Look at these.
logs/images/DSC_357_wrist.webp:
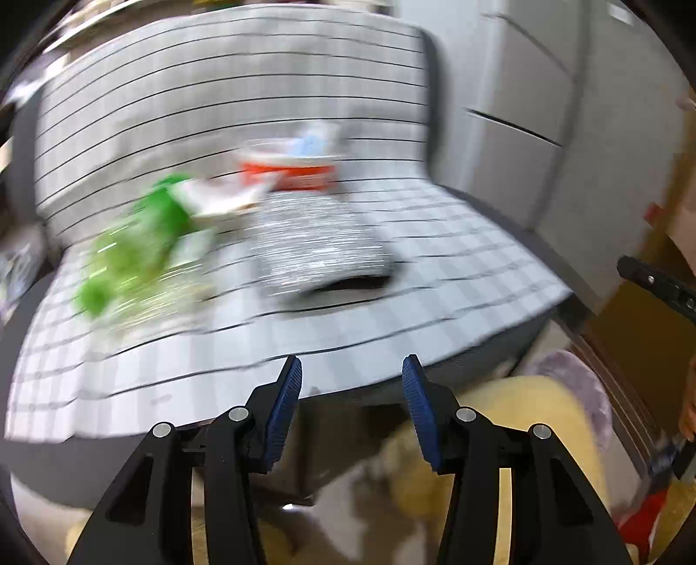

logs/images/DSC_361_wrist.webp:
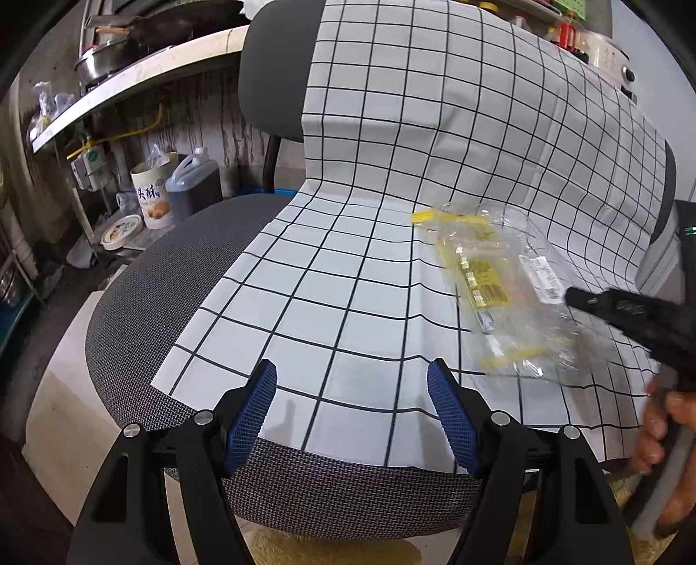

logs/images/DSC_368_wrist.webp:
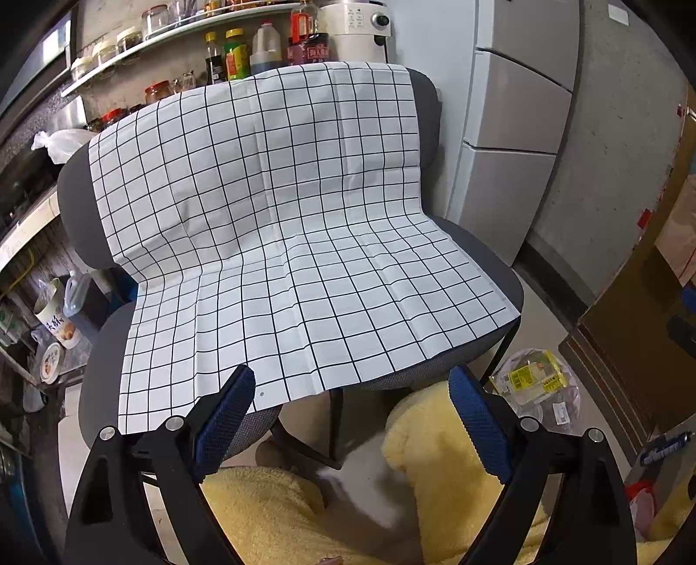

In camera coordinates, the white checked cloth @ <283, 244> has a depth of 53 centimetres.
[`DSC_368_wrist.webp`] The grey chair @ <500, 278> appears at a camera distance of 44 centimetres.
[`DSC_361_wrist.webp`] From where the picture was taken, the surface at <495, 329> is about 20 centimetres away.
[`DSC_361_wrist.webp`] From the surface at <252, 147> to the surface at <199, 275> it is 85 centimetres.
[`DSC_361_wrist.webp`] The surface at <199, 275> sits 22 centimetres from the camera.
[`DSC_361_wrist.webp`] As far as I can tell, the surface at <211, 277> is 22 centimetres from the camera.
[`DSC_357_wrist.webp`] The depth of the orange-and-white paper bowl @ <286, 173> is 28 centimetres.
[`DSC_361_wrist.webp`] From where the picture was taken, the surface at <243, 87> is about 28 centimetres away.
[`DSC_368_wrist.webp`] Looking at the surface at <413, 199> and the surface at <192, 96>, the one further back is the surface at <413, 199>.
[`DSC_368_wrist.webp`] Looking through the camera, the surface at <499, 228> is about 82 centimetres away.
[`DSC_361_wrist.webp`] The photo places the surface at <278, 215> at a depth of 31 centimetres.
